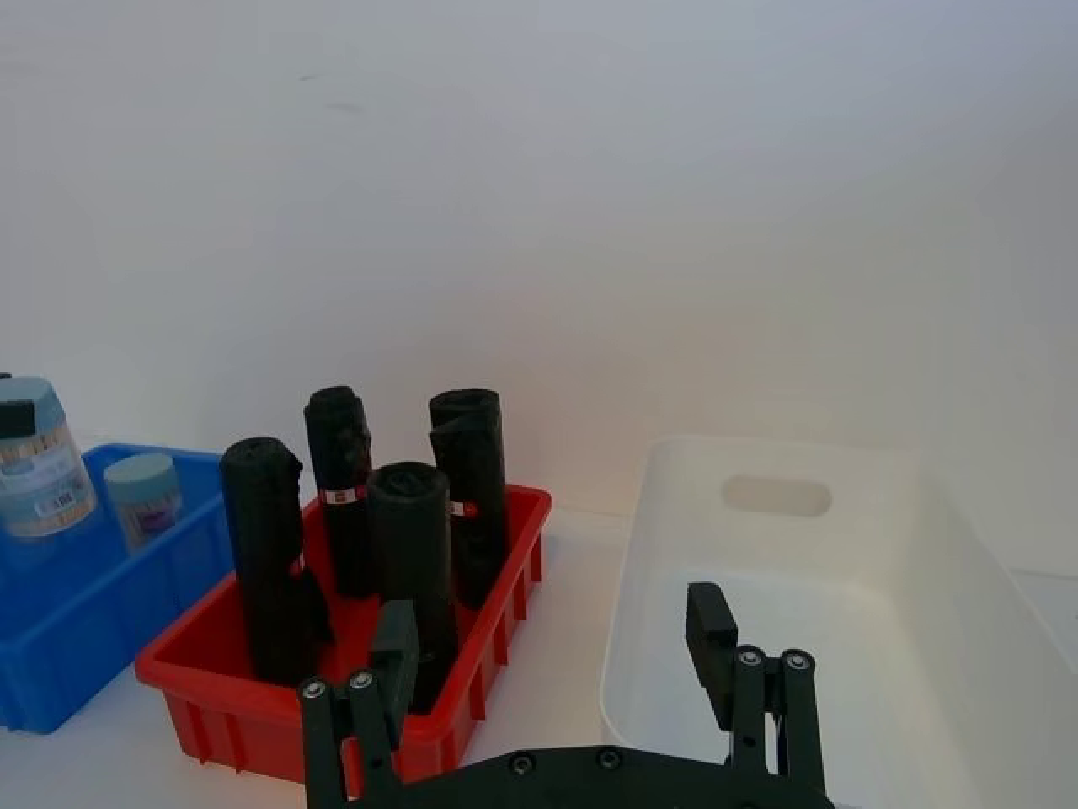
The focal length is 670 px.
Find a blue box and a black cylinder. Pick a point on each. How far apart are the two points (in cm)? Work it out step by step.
Blue box: pixel (85, 602), depth ~ 40.0 cm
Black cylinder: pixel (406, 492), depth ~ 33.4 cm
Difference in the image plane ~ 22.3 cm
Depth difference = 40.0 - 33.4 = 6.6 cm
Straight-line distance = sqrt(difference in the image plane**2 + depth difference**2) = sqrt(22.3**2 + 6.6**2) = 23.3 cm
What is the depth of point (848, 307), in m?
0.49
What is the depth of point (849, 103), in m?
0.45
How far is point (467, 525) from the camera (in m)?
0.46
